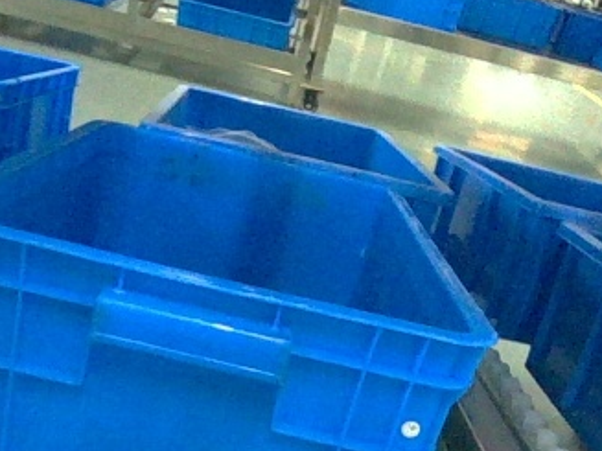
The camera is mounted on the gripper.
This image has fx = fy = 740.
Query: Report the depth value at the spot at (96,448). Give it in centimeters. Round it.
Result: roughly 40 centimeters
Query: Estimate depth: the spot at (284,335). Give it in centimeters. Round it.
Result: roughly 37 centimeters
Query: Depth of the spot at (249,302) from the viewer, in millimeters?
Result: roughly 369 millimeters
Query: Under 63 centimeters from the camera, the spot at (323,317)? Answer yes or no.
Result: yes
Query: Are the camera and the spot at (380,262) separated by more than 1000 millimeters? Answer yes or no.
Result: no
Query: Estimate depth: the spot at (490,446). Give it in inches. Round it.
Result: roughly 24 inches
